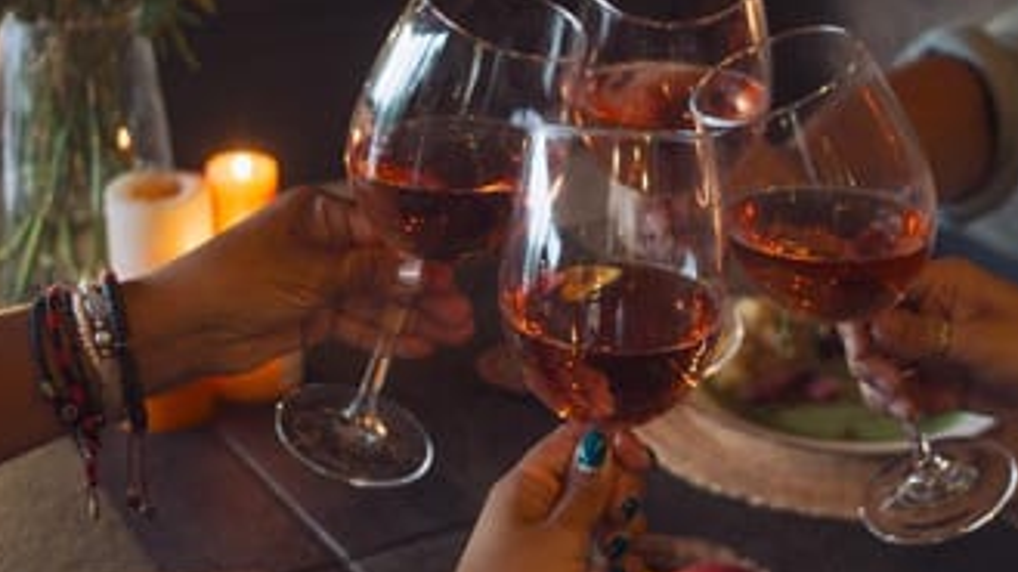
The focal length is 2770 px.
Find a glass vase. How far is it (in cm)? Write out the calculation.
Pixel: (66, 140)
Endpoints: (23, 298), (97, 17)
Span in the image = sqrt((97 - 23)**2 + (298 - 17)**2) = 291 px
Physical span ~ 21.1 cm
Distance = focal length * physical span / span in the image = 2770 * 21.1 / 291 = 200.8 cm
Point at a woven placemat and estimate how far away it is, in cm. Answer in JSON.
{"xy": [812, 465], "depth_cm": 182.1}
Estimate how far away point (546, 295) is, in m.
1.399
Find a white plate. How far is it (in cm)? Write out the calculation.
Pixel: (843, 428)
Endpoints: (688, 403), (994, 425)
Span in the image = sqrt((994 - 688)**2 + (425 - 403)**2) = 307 px
Physical span ~ 20.9 cm
Distance = focal length * physical span / span in the image = 2770 * 20.9 / 307 = 188.6 cm
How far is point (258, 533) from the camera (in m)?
1.756
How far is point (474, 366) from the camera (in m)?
1.972
